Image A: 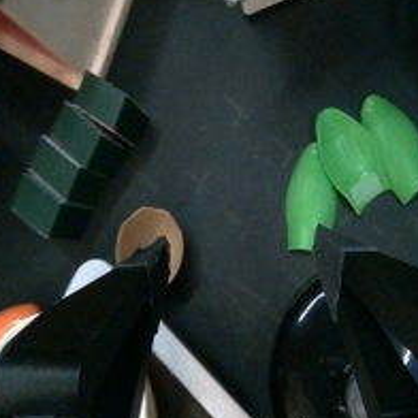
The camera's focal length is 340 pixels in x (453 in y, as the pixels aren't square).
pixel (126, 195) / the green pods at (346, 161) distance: 16.0 cm
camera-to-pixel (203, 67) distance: 25.6 cm
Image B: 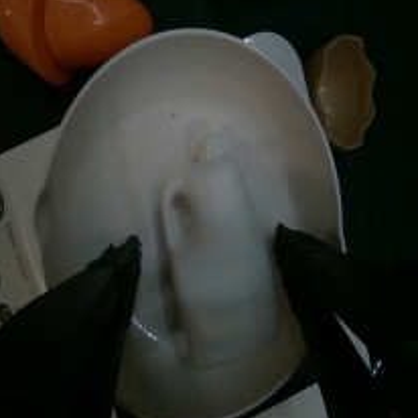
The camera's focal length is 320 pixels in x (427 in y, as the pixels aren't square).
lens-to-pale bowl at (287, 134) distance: 13.4 cm
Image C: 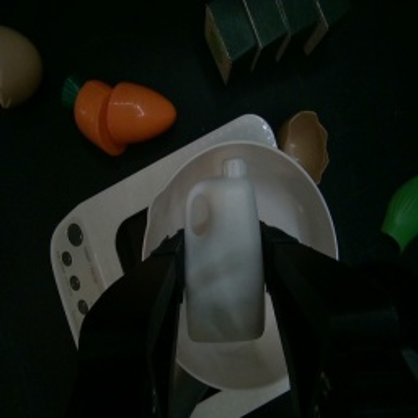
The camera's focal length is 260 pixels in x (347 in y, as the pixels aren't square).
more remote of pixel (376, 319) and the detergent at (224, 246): The detergent at (224, 246)
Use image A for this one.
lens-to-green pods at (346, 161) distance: 20.9 cm
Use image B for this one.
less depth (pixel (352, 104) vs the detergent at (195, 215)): The detergent at (195, 215)
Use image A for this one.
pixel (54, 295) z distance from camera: 26.8 cm
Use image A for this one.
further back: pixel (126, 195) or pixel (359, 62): Pixel (126, 195)
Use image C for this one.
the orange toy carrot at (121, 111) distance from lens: 18.6 cm
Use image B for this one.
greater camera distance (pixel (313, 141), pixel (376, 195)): Pixel (376, 195)
